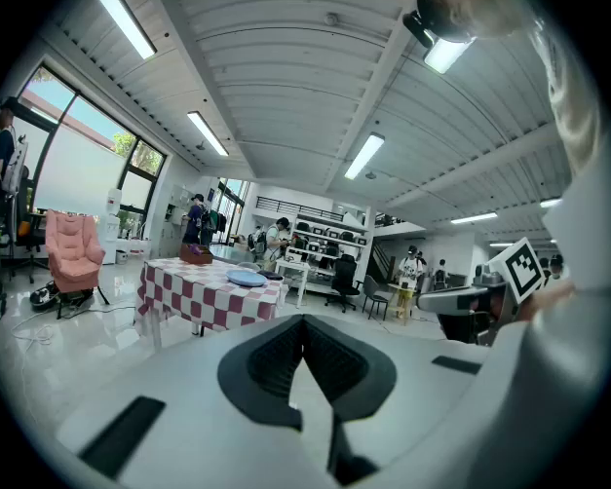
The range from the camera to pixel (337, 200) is 407.5cm.
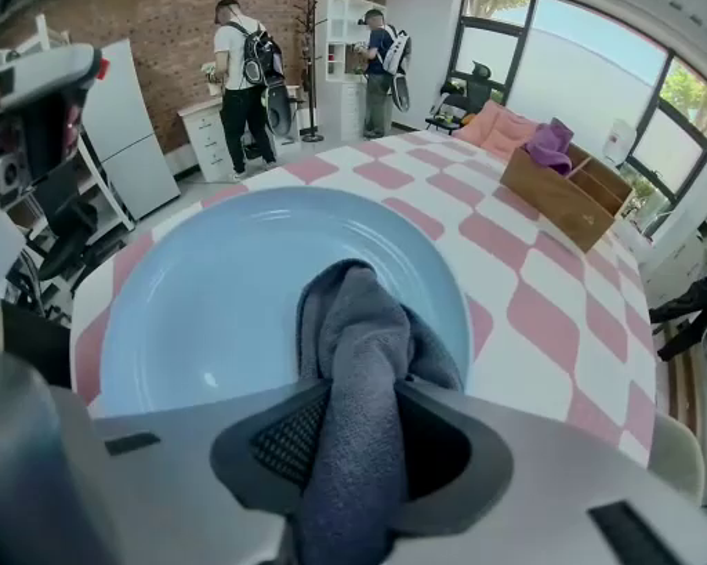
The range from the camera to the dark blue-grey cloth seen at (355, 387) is 8.4cm.
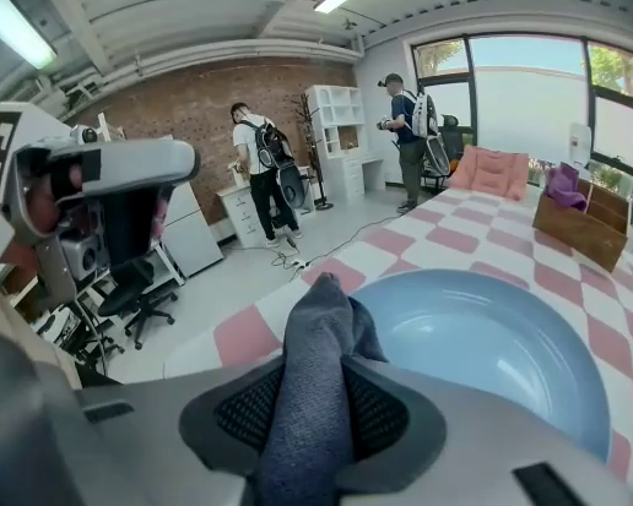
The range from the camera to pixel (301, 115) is 266.5cm.
